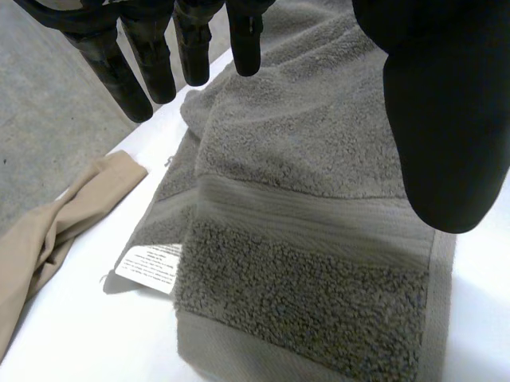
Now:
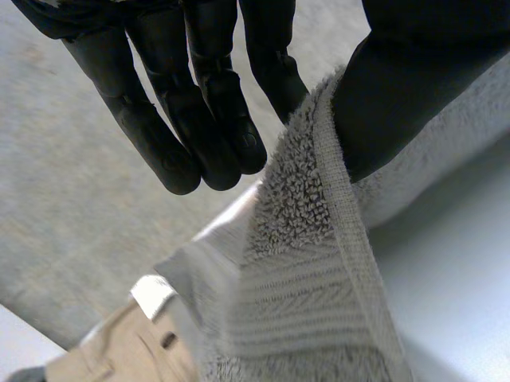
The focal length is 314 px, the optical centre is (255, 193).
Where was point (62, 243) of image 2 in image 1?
out of view
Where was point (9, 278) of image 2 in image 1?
out of view
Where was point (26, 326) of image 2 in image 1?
out of view
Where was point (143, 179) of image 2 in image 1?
out of view
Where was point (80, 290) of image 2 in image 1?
out of view
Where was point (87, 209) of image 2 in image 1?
out of view
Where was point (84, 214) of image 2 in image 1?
out of view
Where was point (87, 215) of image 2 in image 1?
out of view
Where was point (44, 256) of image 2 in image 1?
out of view
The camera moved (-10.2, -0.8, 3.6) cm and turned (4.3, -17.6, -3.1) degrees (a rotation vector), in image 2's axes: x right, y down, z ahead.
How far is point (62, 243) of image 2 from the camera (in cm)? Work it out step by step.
In image 1: out of view, so can't triangulate
Depth ~ 55.1 cm
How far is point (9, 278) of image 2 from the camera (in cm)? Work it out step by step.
In image 1: out of view, so can't triangulate
Depth ~ 53.4 cm
